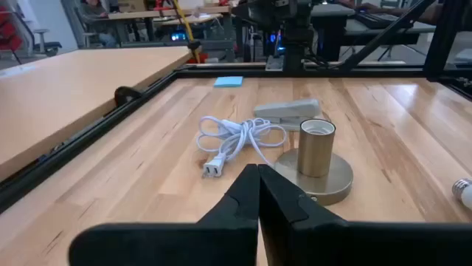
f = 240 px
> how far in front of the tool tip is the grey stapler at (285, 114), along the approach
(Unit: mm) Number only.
301
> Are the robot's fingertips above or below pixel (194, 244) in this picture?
above
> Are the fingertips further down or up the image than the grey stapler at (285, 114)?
down
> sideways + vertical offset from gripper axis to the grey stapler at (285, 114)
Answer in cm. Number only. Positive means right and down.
7.0, 5.0
